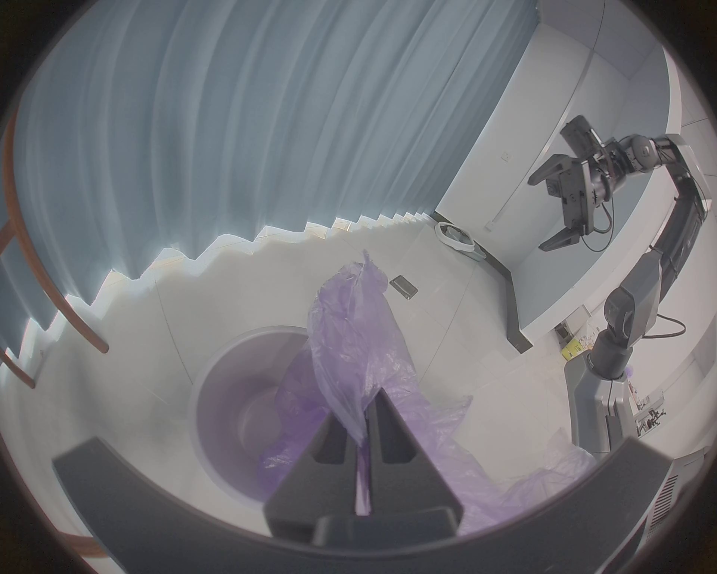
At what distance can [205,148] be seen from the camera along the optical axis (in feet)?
1.164

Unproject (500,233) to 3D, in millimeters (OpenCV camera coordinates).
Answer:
(1469, -564, 1675)

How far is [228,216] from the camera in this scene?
582 millimetres

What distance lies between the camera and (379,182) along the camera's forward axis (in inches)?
39.44

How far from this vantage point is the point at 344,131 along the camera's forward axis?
626 mm

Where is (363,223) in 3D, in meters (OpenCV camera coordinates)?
(0.033, -0.414, 1.210)

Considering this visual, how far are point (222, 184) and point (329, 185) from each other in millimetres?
439

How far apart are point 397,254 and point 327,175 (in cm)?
57.5

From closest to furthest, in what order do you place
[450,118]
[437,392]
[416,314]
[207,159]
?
[207,159], [437,392], [416,314], [450,118]

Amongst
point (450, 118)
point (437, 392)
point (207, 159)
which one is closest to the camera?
point (207, 159)

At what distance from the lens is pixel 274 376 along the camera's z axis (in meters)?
0.338

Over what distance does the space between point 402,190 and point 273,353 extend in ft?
4.199

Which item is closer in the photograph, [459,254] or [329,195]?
[329,195]

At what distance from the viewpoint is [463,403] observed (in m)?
0.531

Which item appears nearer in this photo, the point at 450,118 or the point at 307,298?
the point at 307,298

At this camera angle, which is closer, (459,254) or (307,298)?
(307,298)

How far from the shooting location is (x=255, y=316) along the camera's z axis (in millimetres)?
509

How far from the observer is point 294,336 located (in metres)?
0.272

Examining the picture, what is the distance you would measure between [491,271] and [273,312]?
1.952 meters

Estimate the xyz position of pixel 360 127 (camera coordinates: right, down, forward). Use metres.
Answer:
(0.009, -0.636, 0.632)

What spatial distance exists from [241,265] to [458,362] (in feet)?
2.918

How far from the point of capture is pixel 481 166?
1525mm

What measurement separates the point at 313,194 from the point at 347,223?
16.60 inches
